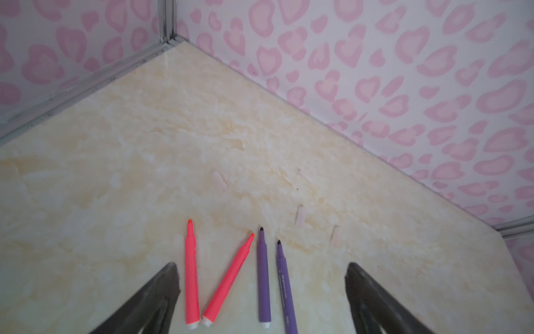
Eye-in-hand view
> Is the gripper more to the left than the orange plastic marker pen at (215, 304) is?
no
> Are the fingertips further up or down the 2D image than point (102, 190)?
down
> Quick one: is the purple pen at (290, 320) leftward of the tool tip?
no
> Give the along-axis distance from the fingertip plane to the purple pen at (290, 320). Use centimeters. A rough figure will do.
roughly 8 cm
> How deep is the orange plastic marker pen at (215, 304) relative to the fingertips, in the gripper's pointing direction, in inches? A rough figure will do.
roughly 3 in
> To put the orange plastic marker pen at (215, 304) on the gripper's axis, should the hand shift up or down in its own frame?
down
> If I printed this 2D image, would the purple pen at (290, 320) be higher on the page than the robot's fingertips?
no
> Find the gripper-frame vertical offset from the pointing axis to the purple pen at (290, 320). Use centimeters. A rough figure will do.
20 cm down
